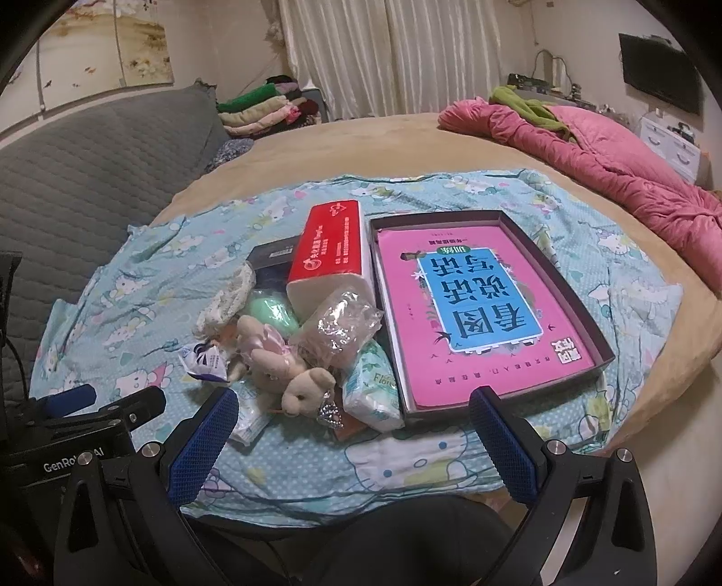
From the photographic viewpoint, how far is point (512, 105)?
73.7cm

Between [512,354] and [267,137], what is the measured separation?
1856mm

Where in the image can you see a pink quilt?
(609, 162)

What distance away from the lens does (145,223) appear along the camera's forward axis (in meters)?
0.748

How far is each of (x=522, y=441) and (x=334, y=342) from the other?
155 millimetres

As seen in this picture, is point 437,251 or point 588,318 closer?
point 588,318

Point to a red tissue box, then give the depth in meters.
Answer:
(331,243), 0.278 meters

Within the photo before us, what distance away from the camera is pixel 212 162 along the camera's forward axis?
121.4cm

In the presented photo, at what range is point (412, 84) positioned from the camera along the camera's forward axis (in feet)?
6.897

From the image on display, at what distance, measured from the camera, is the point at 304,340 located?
0.217 m

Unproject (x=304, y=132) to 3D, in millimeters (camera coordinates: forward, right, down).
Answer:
(1361, -298, -1020)

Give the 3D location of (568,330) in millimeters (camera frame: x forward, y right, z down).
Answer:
(250, 243, 25)

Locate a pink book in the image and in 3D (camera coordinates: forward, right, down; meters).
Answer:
[474, 311], at (0.292, 0.132, 0.003)

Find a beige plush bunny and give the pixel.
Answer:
(289, 365)

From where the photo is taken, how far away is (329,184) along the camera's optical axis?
635 mm

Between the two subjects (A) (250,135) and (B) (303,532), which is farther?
(A) (250,135)

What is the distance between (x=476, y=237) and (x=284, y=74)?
2795 millimetres

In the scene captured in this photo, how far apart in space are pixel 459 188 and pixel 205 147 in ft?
4.618

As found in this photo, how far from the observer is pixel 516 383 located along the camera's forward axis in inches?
8.74

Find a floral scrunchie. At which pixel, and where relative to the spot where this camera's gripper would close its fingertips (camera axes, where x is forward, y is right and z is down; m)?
[225, 297], offset (0.116, -0.125, -0.047)

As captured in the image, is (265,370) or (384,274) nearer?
(265,370)

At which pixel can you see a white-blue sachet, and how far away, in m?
(205, 360), 0.232 m

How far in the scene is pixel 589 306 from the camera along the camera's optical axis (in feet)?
0.866
